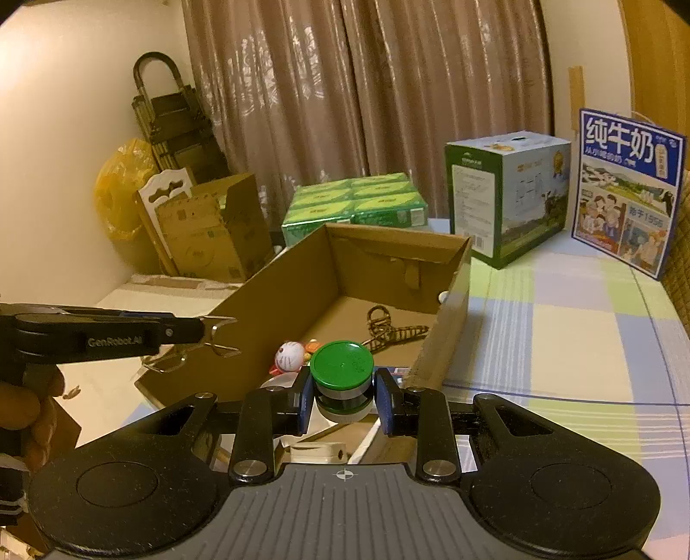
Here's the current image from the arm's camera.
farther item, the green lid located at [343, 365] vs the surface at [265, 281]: the surface at [265, 281]
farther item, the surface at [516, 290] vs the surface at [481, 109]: the surface at [481, 109]
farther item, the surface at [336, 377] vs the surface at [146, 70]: the surface at [146, 70]
